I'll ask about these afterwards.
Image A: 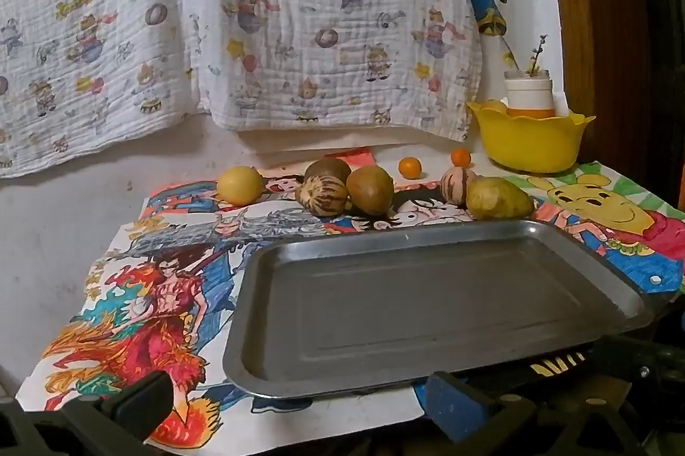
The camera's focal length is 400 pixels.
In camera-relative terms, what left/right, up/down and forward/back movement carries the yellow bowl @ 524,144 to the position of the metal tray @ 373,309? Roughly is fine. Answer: left 29 cm, down 23 cm and back 22 cm
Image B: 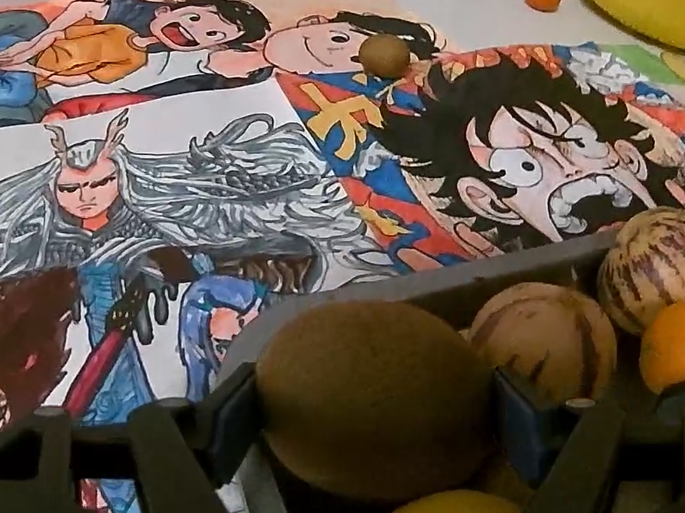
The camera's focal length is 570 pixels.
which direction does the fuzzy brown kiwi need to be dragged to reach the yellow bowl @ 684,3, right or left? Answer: right
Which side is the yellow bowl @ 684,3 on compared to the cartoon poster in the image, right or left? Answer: right
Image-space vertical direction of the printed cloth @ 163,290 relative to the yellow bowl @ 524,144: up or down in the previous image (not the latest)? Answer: down
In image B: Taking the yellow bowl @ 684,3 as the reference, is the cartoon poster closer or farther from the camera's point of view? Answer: closer
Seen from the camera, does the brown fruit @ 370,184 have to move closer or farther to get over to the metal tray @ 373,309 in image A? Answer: closer
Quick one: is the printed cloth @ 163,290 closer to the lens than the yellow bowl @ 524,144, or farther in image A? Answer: closer
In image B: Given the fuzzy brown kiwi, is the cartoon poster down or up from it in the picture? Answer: up
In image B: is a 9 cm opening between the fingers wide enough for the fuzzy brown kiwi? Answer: yes
